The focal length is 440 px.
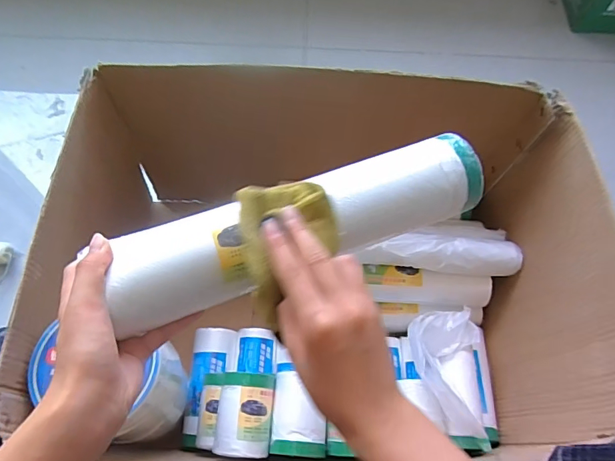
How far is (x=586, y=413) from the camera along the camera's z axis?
48.5cm

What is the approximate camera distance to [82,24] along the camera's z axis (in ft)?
4.014

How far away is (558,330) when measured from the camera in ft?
1.846

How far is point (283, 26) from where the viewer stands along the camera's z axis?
1104 millimetres

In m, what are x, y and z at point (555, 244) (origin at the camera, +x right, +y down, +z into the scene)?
(0.315, 0.017, 0.576)

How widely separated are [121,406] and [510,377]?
1.857 feet

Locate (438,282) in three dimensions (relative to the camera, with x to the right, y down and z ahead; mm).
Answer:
(203, 80, 694)

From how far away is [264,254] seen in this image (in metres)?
0.292

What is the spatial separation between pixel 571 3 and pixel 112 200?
45.53 inches

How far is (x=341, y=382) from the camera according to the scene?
0.868ft

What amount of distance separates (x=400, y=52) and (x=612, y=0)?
473mm

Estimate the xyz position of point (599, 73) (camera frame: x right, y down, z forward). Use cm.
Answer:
(67.9, -36.6, 105.9)

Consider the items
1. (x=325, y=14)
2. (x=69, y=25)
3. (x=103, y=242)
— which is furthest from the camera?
(x=69, y=25)

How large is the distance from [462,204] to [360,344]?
174 millimetres

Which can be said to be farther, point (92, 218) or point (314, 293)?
point (92, 218)

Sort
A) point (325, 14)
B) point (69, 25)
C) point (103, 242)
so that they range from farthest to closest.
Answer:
point (69, 25)
point (325, 14)
point (103, 242)

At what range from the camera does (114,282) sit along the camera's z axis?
294 millimetres

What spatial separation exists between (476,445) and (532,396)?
103 mm

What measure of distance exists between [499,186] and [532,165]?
8.2 cm

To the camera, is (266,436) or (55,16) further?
(55,16)

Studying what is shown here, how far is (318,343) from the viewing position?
0.863 ft

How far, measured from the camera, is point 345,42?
1091 mm

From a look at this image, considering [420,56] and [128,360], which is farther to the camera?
[420,56]
